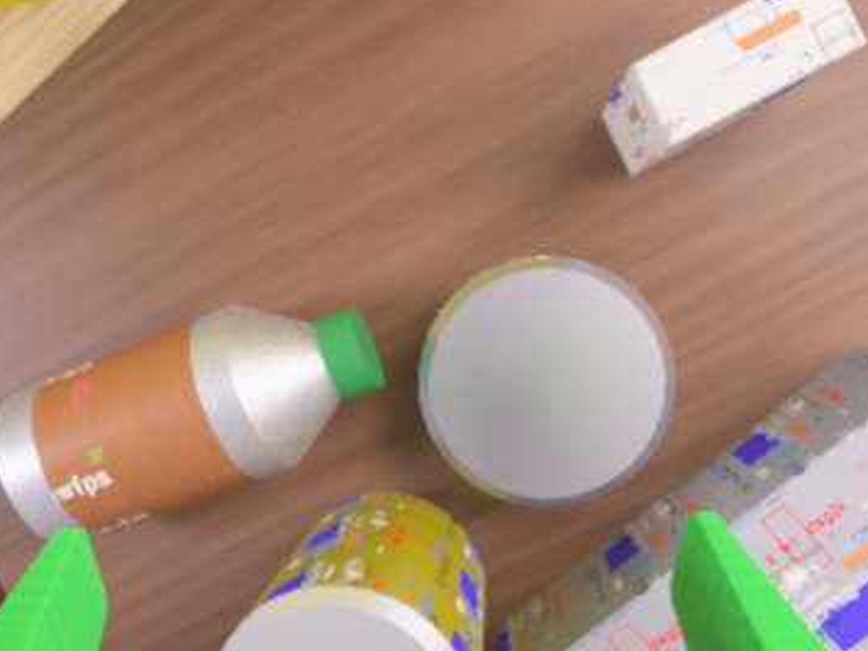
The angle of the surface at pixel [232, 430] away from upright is 72°.
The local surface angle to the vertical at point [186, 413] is 87°.
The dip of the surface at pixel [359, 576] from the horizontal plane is 89°.
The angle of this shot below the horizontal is 84°.
